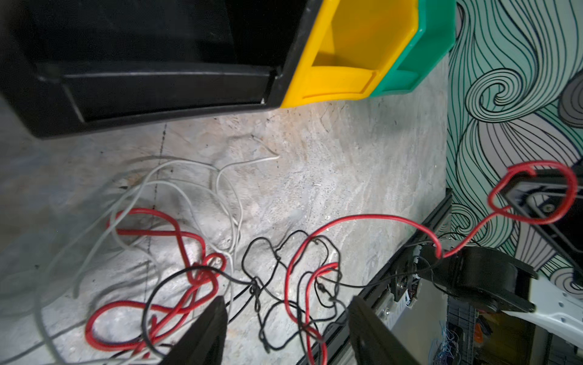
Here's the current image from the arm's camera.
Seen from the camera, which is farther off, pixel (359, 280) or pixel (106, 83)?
pixel (359, 280)
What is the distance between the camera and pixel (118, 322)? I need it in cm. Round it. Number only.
12
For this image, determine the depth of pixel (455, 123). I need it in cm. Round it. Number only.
56
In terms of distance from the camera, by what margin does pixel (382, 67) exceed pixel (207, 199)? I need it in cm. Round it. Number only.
4
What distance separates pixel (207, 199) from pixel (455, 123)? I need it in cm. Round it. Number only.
68
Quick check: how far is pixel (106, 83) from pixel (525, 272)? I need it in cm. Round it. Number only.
50
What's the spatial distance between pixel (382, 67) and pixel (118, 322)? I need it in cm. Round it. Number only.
27
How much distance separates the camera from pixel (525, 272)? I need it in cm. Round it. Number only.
30
